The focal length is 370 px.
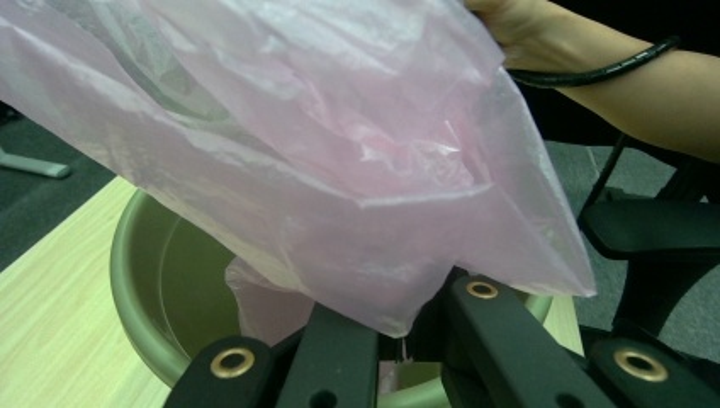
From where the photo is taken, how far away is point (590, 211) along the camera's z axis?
1.582 ft

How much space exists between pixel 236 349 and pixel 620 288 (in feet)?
4.63

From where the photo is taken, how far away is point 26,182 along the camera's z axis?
1.57m

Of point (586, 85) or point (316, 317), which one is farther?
point (586, 85)

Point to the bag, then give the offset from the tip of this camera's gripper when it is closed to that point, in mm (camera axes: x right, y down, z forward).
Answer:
[340,170], offset (-14, -14, -38)

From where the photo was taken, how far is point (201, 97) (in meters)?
0.08

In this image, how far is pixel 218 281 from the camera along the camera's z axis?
9.84 inches

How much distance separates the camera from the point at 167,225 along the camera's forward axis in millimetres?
211

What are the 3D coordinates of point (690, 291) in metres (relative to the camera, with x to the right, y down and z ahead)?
(1.039, 0.275, 1.152)

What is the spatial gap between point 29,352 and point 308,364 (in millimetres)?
419

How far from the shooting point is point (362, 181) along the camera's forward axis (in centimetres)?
7.6

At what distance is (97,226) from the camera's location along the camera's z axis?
0.45 metres

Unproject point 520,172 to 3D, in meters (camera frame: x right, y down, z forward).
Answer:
(0.038, -0.007, 0.087)

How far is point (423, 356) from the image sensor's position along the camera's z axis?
8.2 centimetres

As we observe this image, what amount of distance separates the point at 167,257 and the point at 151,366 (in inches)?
3.37

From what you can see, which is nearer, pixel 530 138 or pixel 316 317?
pixel 316 317

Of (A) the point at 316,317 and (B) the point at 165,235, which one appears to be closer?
(A) the point at 316,317

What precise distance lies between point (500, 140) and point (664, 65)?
11.72 inches
